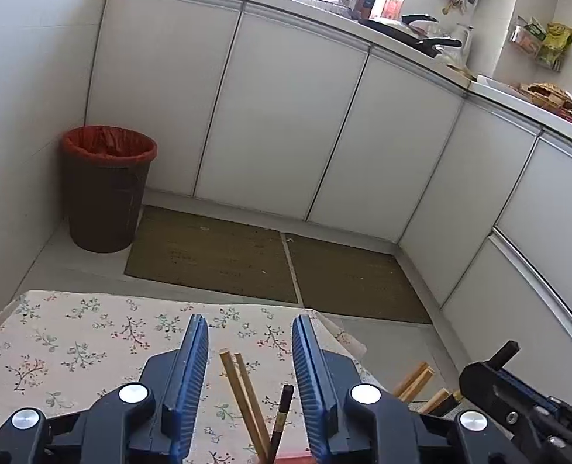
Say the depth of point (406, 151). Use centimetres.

Measured from the camera, point (406, 151) is 119.5 centimetres away.

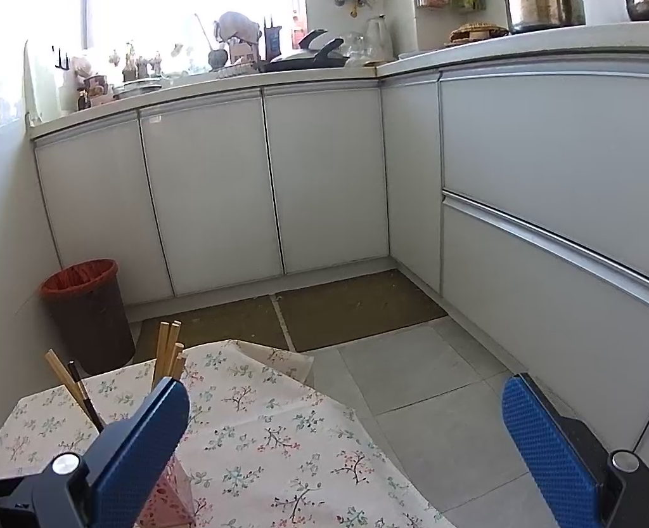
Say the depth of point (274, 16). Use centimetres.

Measured from the camera, point (274, 16) is 160.6 centimetres away.

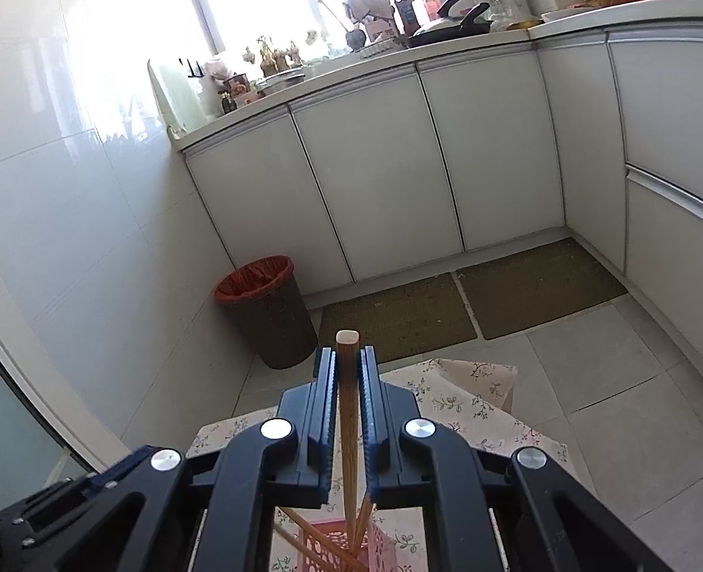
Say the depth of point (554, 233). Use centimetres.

Measured from the camera, point (554, 233) is 116.5 centimetres away.

